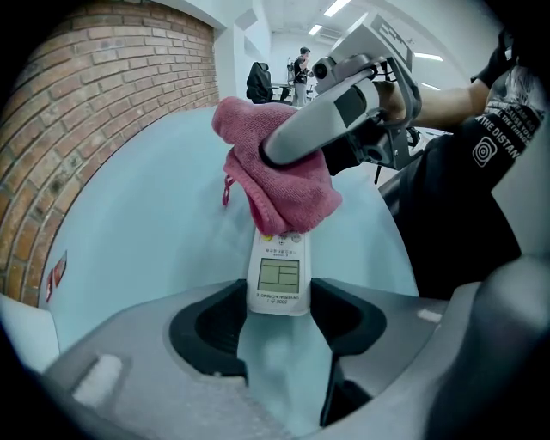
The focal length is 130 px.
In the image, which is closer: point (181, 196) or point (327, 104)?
point (327, 104)

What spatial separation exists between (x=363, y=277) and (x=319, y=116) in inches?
6.08

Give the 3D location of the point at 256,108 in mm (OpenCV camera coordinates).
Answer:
(-18, -94, 93)

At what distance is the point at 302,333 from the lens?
0.272ft

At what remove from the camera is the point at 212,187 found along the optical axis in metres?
0.164

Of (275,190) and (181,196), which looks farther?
(181,196)

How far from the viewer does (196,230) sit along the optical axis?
0.127 m

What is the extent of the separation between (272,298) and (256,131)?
4.80 inches

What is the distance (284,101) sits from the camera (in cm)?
189.9

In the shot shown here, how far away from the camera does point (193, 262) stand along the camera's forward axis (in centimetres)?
10.8

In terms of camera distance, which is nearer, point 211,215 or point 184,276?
point 184,276

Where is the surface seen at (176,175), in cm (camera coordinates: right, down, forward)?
(-16.6, -6.7, 17.7)

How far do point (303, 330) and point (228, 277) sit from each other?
3.09 inches

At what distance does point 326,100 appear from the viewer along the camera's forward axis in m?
0.078

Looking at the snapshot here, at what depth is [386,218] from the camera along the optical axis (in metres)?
0.156

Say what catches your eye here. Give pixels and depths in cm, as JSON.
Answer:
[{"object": "slim white remote control", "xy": [278, 270], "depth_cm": 7.5}]

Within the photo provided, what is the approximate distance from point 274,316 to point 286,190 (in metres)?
0.105

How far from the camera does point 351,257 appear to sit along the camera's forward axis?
0.403ft
